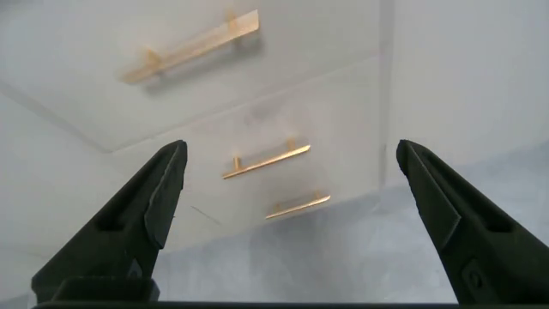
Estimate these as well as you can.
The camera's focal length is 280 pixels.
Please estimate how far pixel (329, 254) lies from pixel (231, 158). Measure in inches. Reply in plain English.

Pixel (329, 254) and pixel (231, 158) sit about 18.1 inches from each other.

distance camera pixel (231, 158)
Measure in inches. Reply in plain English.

The distance from the camera to pixel (231, 158) is 19.1 inches.

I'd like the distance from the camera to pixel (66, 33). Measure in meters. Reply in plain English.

The camera sees pixel (66, 33) at a depth of 0.267 meters.

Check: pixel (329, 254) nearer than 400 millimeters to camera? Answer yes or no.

No.

